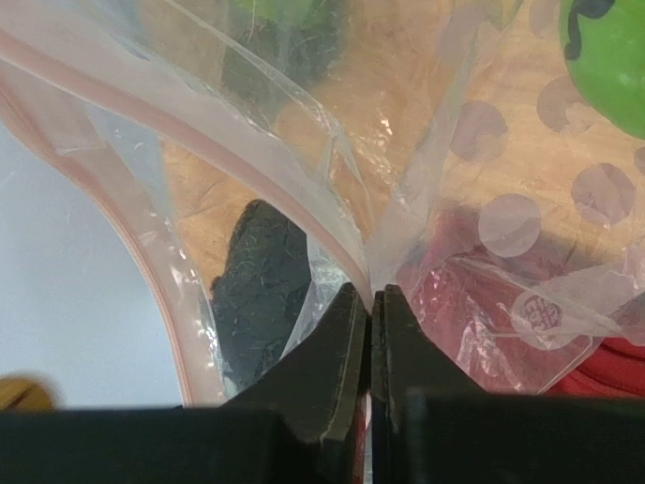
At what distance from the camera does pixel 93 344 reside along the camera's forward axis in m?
0.940

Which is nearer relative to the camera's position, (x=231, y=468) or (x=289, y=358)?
(x=231, y=468)

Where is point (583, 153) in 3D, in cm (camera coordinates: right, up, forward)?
(13.8, 4.7, 30.8)

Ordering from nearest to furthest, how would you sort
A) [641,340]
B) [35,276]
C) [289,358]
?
[289,358], [641,340], [35,276]

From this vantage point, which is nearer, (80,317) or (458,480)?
(458,480)

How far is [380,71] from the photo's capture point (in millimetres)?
422

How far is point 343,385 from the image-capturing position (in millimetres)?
84

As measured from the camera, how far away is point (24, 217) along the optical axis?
813 millimetres

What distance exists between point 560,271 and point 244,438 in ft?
1.047

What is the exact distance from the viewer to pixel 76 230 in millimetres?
859

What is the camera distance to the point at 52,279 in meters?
0.866

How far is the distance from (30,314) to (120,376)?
0.187m

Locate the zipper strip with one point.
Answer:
(116, 100)

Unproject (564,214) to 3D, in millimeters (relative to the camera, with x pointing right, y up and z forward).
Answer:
(133, 15, 322)

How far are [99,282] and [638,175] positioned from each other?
2.592ft

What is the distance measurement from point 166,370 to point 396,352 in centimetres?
99.8

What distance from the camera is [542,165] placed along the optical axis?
324 millimetres

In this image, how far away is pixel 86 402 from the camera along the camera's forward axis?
3.192 feet
